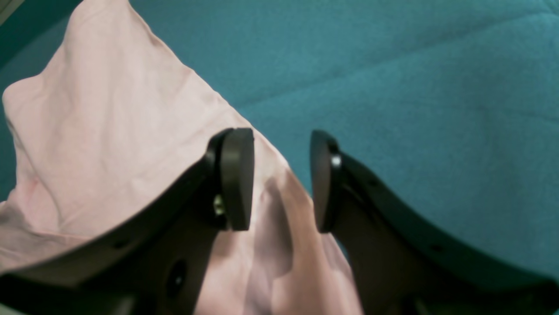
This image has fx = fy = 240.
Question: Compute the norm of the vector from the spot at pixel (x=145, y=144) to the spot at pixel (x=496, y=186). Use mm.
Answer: 225 millimetres

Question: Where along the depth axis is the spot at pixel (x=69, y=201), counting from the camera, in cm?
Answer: 19.5 centimetres

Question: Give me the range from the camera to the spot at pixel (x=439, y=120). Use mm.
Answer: 126 millimetres

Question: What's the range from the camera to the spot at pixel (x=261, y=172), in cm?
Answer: 15.3 centimetres

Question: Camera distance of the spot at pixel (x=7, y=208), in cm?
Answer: 21.2 centimetres

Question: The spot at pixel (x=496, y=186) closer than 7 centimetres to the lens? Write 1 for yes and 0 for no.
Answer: 0

